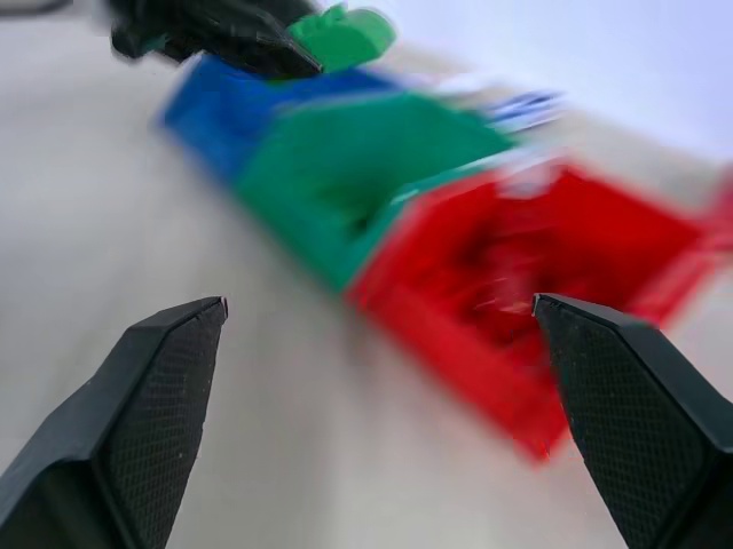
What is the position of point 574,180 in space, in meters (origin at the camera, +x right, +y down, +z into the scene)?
(0.142, -0.062, 0.299)

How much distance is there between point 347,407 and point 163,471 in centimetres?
15.5

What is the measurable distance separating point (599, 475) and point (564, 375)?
20 millimetres

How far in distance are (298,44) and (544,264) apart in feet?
0.600

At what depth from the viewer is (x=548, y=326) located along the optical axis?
9.9cm

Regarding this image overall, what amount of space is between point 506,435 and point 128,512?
0.187 meters

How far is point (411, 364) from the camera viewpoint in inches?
9.50

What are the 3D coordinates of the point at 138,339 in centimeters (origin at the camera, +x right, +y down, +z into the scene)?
(-3.5, 1.1, 7.2)

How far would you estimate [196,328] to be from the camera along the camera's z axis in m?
0.084

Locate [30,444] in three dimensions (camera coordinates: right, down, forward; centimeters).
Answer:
(-4.1, 2.1, 5.6)

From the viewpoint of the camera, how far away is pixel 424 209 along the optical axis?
0.771 ft

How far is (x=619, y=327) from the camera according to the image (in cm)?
7.5

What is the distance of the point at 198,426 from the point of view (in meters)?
0.084

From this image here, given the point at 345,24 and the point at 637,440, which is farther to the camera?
the point at 345,24

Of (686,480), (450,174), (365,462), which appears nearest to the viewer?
(686,480)

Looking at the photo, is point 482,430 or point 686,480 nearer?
point 686,480

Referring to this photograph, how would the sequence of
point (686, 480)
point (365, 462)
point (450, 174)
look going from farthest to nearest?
point (450, 174) → point (365, 462) → point (686, 480)

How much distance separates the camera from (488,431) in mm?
213

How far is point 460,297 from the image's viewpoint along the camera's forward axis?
246 millimetres

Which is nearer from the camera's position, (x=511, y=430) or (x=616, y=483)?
(x=616, y=483)

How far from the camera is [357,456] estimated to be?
200 mm

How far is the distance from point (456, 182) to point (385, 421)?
0.137 m
